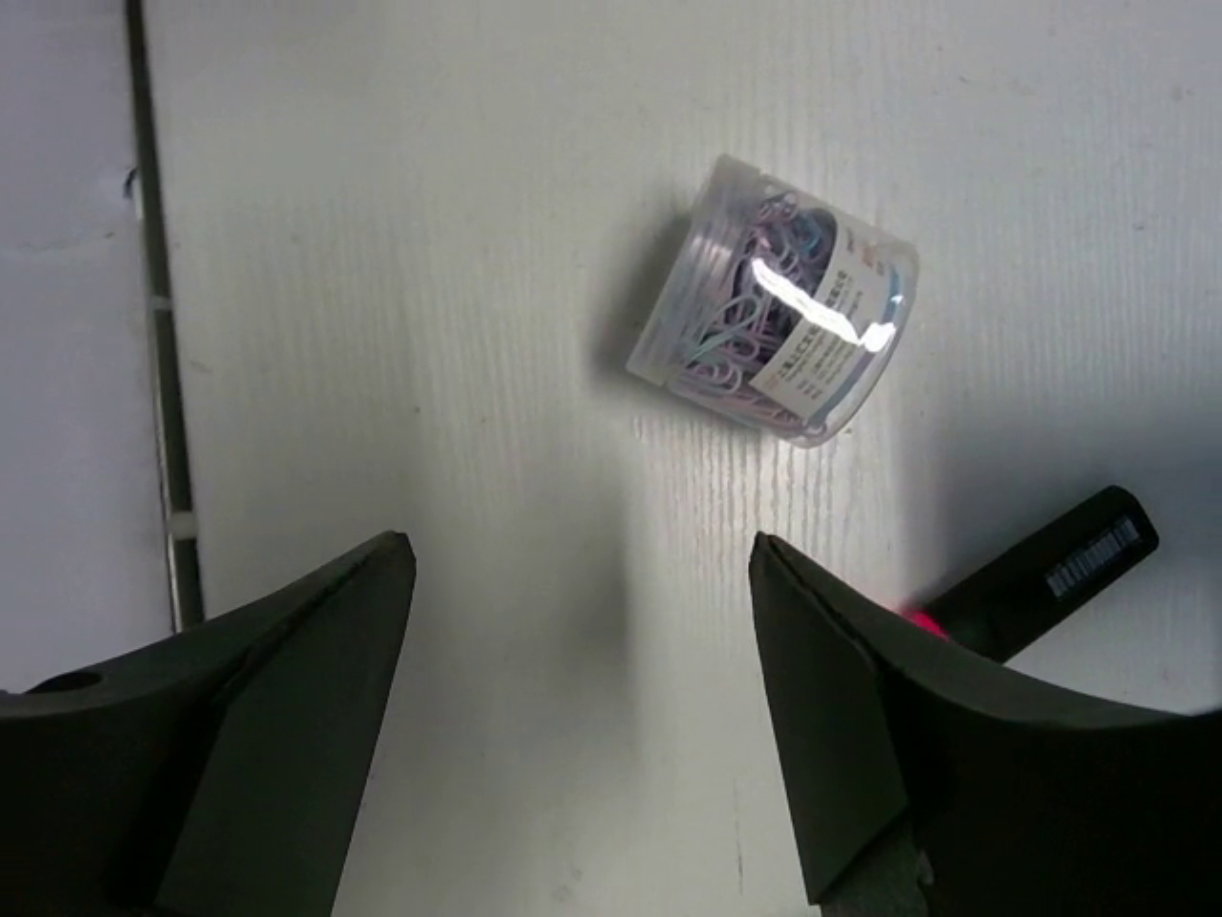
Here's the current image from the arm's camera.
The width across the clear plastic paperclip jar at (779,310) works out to 53 mm.
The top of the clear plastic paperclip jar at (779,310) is 56 mm above the work surface.
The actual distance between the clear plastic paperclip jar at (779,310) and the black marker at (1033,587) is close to 123 mm.
